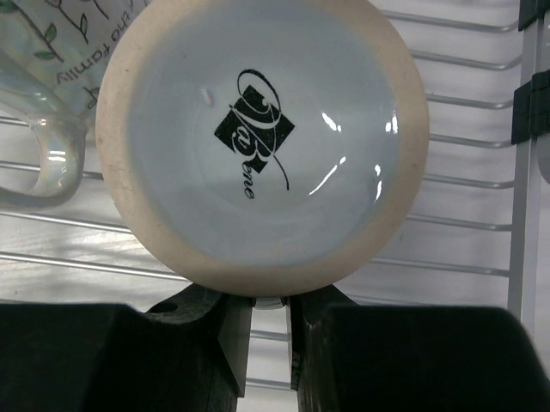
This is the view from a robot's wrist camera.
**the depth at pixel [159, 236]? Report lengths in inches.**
2.8 in

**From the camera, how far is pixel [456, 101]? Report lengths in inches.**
9.2 in

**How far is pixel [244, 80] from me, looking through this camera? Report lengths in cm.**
7.2 cm

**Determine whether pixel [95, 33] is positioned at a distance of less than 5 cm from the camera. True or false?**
False

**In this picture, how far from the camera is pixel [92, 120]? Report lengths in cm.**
15.5 cm

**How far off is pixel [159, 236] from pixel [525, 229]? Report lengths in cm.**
16.8 cm

